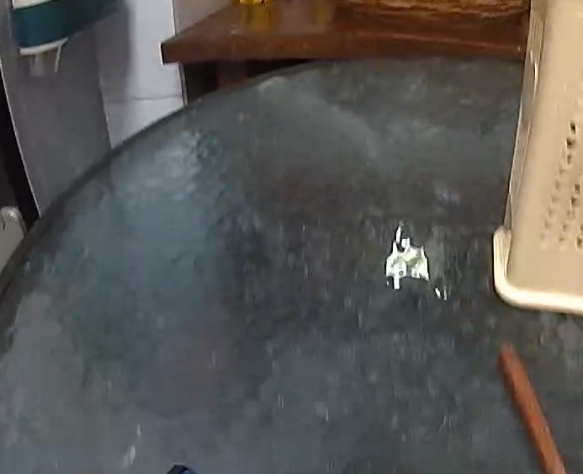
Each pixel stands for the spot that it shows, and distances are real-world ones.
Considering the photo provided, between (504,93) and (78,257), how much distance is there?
422 millimetres

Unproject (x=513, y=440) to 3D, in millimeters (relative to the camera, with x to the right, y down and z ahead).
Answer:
(84, 78, 175)

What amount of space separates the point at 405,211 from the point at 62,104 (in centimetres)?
68.5

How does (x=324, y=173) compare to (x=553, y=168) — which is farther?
(x=324, y=173)

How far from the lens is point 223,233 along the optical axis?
30.6 cm

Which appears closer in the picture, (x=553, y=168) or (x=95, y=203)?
(x=553, y=168)

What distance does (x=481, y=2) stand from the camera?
66.4cm

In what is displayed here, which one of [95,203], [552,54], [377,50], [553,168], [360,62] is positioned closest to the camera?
[552,54]

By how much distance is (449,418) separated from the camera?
0.617 ft

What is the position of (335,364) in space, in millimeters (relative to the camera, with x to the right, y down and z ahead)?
(18, 55, 217)

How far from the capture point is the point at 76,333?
0.816 feet

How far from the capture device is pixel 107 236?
0.317 meters

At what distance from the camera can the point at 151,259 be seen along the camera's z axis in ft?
0.960

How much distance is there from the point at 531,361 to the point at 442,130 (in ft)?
0.813

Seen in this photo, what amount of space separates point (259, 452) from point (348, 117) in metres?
0.316

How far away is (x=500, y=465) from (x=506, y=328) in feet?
0.246

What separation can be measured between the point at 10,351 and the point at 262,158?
0.221 meters

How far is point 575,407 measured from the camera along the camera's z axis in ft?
0.598

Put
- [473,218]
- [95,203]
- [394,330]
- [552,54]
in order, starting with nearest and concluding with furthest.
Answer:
1. [552,54]
2. [394,330]
3. [473,218]
4. [95,203]

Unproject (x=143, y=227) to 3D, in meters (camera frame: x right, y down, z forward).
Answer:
(-0.095, -0.008, 0.320)

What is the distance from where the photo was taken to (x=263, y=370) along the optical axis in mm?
218

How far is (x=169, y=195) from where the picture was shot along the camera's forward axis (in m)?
0.350
